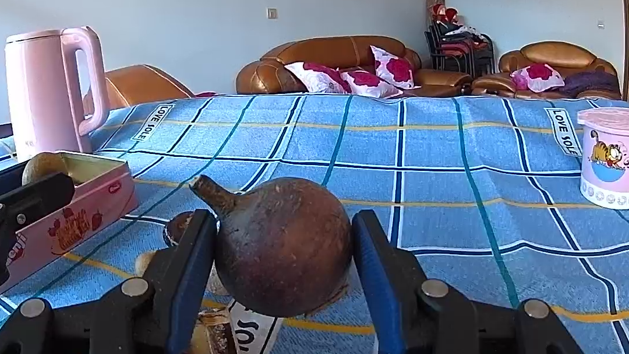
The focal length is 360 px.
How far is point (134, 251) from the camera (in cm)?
25.9
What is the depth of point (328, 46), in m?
3.032
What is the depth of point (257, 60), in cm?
284.6
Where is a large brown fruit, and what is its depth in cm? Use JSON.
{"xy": [285, 235], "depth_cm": 10.1}
